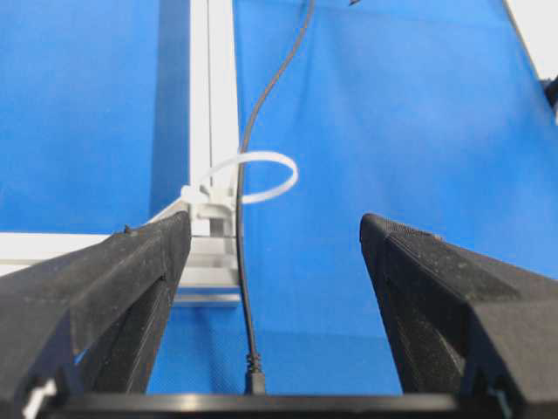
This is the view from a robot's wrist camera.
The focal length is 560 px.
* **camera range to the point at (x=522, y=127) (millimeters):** 435
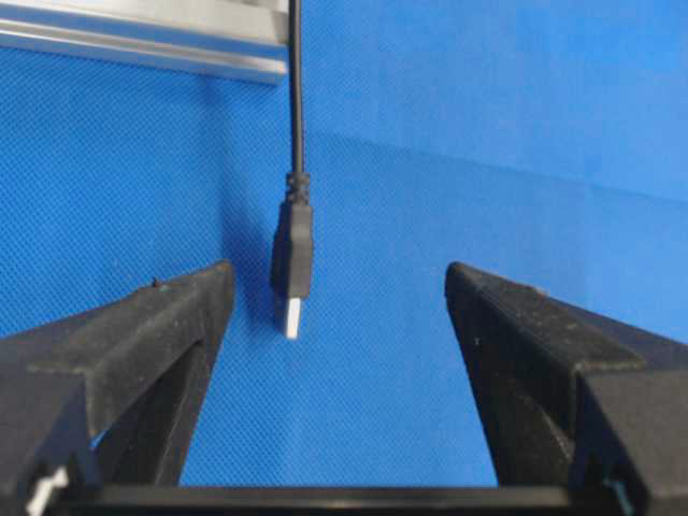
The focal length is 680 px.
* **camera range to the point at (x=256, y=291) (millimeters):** 207
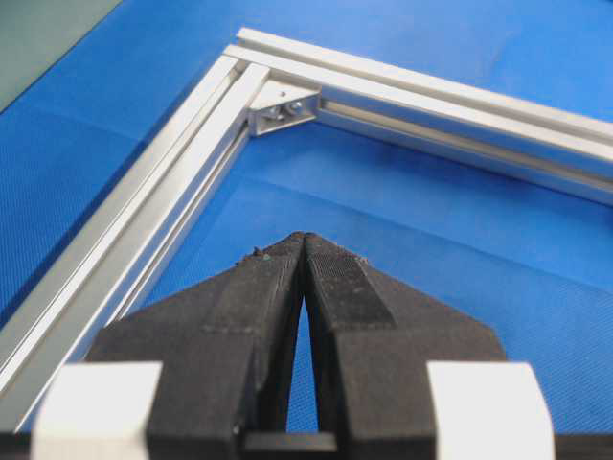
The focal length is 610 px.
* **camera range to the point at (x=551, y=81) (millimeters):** 363
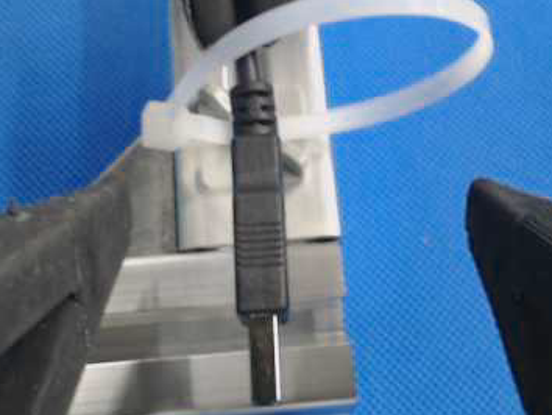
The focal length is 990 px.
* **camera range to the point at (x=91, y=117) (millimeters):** 214
